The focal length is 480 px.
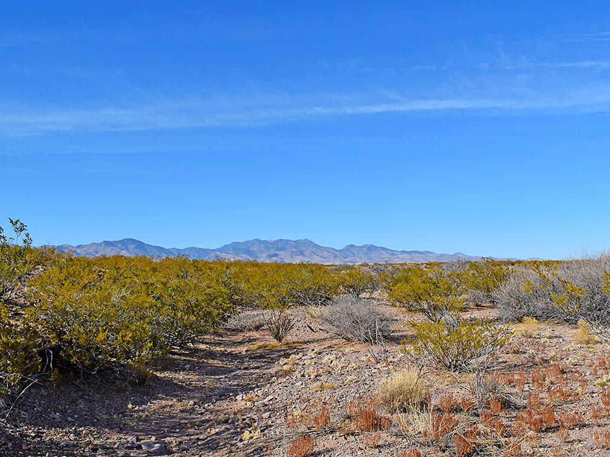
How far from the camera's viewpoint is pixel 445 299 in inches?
483

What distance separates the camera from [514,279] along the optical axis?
50.1 ft

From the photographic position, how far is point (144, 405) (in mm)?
8522

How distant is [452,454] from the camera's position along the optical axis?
5.32 m

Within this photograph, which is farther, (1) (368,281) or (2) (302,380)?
(1) (368,281)

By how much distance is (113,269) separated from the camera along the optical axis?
1718cm

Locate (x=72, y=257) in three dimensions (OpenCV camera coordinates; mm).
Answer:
(-8613, 1088, 18549)

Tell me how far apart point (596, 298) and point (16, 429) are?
503 inches

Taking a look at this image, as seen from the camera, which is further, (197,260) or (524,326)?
(197,260)

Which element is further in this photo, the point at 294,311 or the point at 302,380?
the point at 294,311

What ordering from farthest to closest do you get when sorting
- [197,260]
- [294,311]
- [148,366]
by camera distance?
[197,260] > [294,311] > [148,366]

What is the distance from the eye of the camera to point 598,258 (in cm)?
1557

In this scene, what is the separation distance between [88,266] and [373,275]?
50.8 ft

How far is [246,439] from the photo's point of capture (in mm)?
6876

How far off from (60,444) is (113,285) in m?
6.19

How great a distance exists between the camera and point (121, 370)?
9366mm

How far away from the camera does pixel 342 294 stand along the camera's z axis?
19439mm

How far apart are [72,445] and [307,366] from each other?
5.21 m

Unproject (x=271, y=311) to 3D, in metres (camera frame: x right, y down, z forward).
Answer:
(-1.04, 2.70, 15.67)

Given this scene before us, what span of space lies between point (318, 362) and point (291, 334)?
166 inches

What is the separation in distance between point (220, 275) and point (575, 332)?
13.3 metres

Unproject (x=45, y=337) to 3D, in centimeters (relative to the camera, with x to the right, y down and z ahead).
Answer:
(-450, 191, 870)

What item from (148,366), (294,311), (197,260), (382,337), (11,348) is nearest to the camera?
(11,348)
